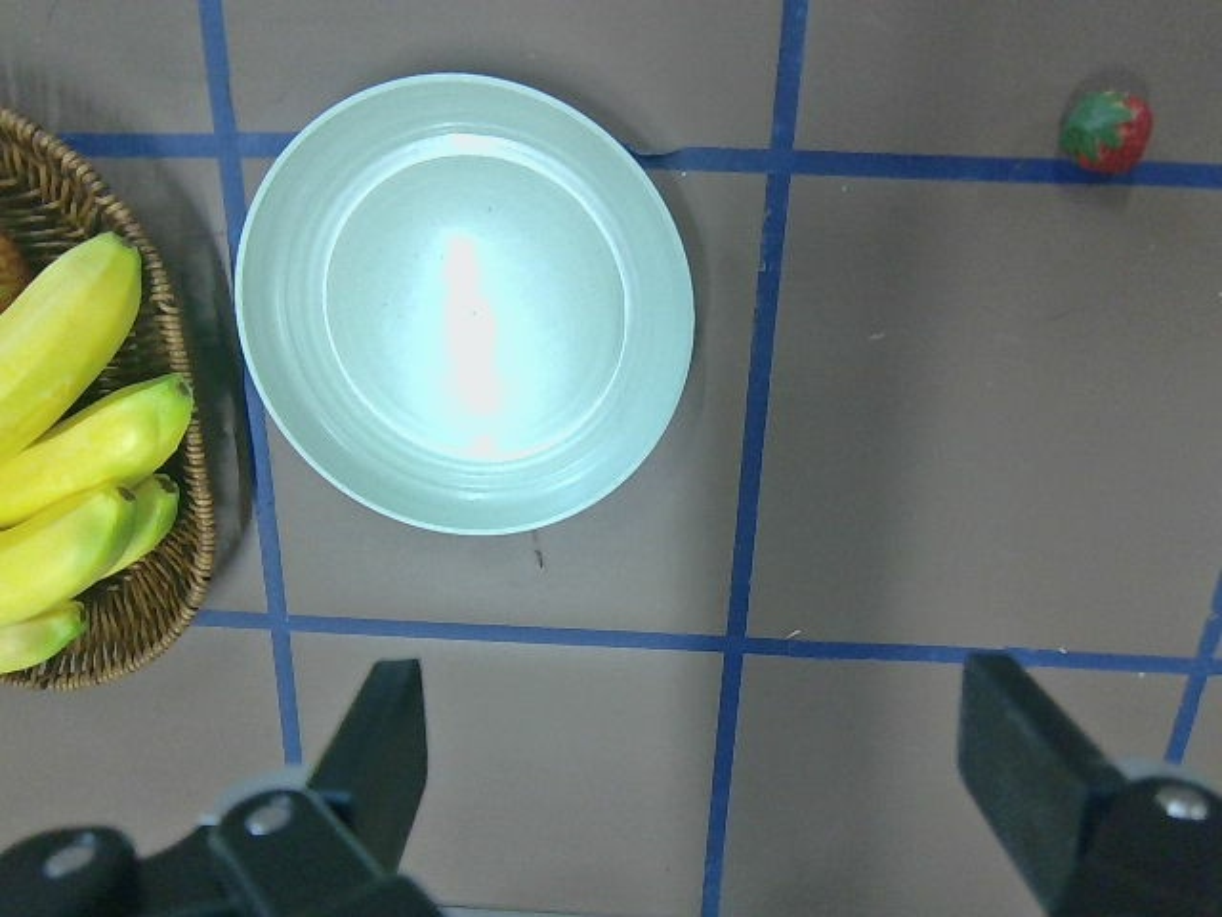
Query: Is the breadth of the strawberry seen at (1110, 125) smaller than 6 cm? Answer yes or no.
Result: yes
